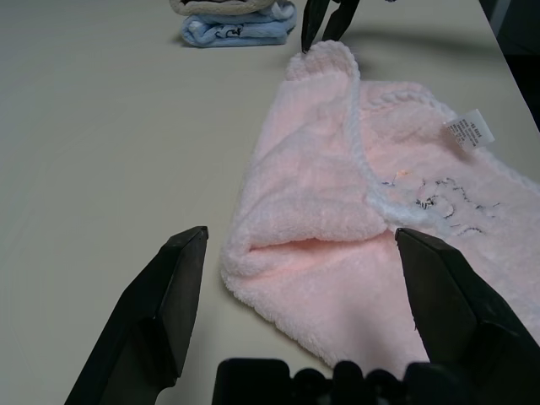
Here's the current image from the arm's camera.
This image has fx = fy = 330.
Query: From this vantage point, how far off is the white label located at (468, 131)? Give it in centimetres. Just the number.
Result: 22.8
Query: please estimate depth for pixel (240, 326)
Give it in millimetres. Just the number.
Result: 174
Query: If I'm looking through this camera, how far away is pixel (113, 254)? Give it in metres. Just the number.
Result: 0.214
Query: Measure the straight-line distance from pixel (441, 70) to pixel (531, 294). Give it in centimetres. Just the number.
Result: 28.6
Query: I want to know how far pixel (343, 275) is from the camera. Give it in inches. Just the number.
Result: 7.4
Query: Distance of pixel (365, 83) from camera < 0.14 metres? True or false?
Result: false
